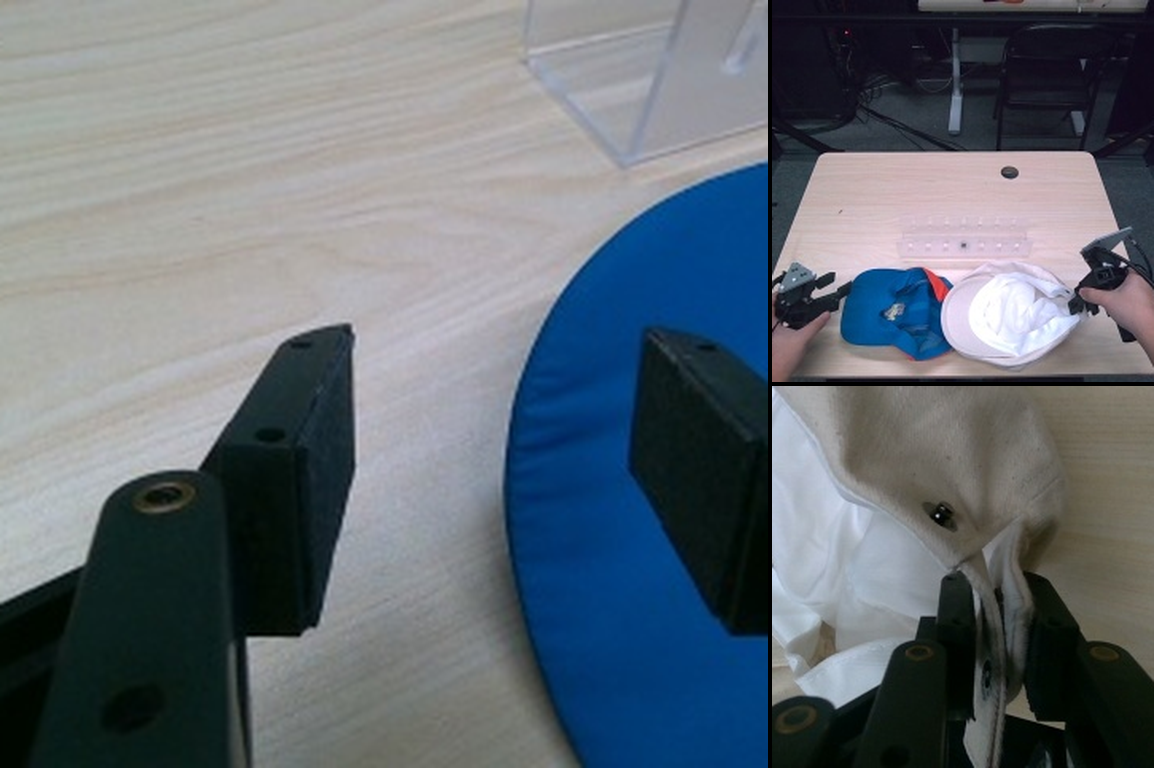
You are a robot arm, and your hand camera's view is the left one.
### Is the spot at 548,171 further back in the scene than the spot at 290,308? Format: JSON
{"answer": true}

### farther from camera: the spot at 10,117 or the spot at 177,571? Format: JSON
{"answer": "spot at 10,117"}

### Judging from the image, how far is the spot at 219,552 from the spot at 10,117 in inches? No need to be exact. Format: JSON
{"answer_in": 8}

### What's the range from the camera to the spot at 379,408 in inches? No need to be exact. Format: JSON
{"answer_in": 7}

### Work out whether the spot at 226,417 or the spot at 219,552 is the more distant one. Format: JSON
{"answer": "spot at 226,417"}

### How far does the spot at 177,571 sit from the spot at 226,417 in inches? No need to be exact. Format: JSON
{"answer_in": 4}

